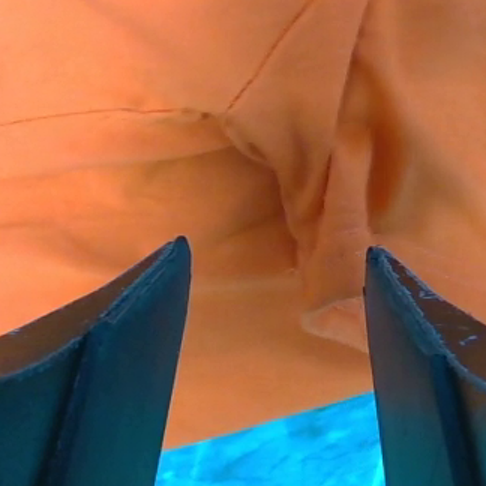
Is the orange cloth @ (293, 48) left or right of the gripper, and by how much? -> 0.003 meters right to line up with the orange cloth.
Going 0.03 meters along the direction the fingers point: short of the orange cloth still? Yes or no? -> Yes.
